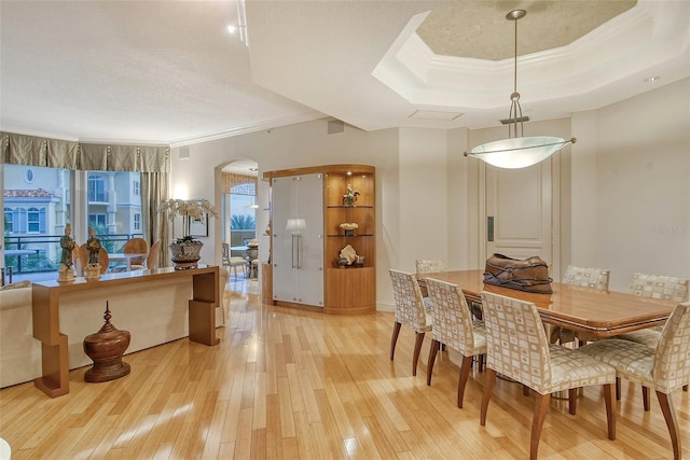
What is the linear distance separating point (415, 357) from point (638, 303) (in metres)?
1.59

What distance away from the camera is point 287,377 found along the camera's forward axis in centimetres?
302

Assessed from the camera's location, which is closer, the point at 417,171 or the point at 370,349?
the point at 370,349

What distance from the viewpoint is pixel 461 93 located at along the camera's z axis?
171 inches

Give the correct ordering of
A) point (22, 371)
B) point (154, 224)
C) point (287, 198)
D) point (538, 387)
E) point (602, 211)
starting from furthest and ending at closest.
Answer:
point (154, 224) > point (287, 198) > point (602, 211) > point (22, 371) > point (538, 387)

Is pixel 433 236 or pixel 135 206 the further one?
pixel 135 206

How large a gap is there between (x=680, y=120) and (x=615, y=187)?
909mm

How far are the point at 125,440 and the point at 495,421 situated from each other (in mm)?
2262

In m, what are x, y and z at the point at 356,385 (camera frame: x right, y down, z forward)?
(0.09, 1.22, 2.89)

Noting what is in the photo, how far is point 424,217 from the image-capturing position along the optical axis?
5.27 m

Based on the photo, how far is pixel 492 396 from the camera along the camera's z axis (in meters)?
2.70

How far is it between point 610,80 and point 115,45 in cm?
487

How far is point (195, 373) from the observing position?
311 centimetres

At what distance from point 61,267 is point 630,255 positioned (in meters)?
5.59

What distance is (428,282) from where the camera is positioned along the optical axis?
2750mm

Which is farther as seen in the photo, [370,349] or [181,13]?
[370,349]

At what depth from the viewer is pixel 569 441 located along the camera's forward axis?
214 centimetres

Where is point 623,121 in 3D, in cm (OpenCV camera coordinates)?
(318, -124, 419)

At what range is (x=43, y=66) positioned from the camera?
12.9 feet

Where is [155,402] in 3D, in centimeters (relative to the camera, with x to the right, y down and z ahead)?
(-135, 123, 261)

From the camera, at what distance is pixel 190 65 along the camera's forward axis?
3.94 m

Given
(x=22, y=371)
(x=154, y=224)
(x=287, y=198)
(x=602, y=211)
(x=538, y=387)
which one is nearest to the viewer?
(x=538, y=387)

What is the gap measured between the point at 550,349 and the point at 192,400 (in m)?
2.47
